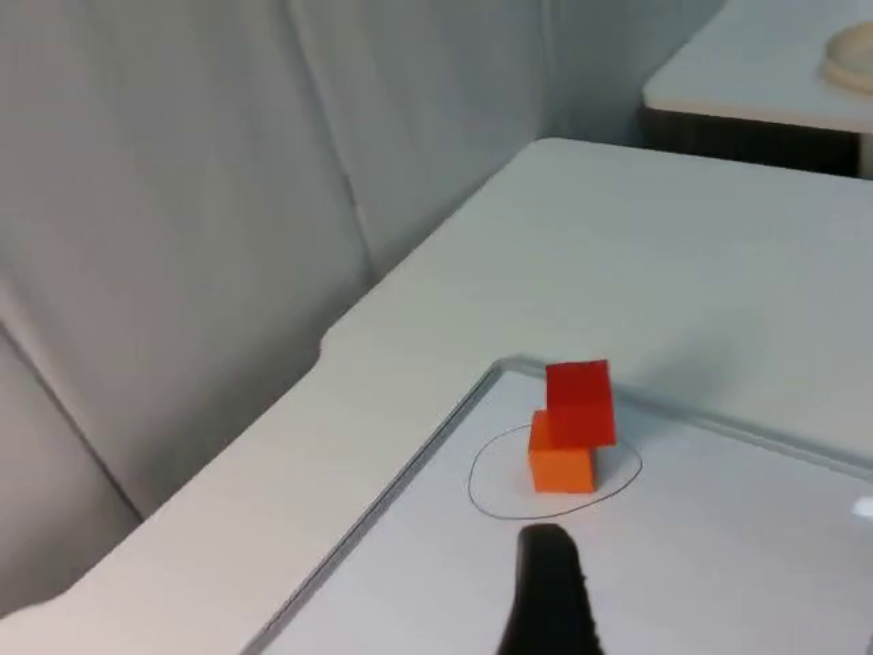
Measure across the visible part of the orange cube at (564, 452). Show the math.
Physical size ≈ 5.1 cm
Endpoints: (528, 452), (594, 452)
Size in the image = 594 − 528 = 66 px
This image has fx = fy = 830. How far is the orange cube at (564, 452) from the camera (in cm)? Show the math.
Depth = focal length × physical size ÷ size in the image = 830 × 5.1 ÷ 66 = 64.1 cm
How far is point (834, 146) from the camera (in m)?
1.274
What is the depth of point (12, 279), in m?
0.678
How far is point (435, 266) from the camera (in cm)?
100.8
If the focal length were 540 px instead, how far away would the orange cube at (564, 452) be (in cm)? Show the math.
Depth = focal length × physical size ÷ size in the image = 540 × 5.1 ÷ 66 = 41.7 cm
